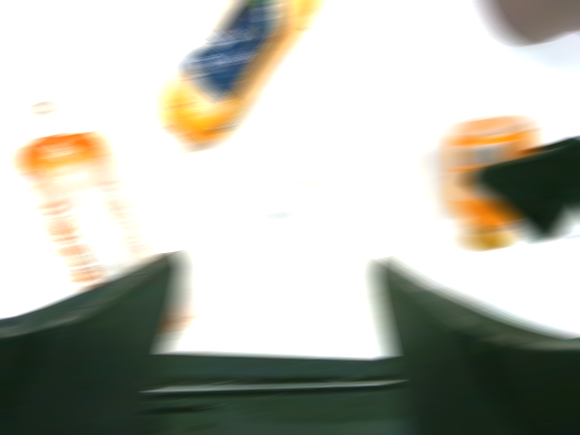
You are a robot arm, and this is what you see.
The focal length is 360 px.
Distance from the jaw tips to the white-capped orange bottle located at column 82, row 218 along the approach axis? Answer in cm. 7.8
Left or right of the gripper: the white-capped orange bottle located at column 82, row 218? left
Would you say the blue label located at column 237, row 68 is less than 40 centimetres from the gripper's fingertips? yes
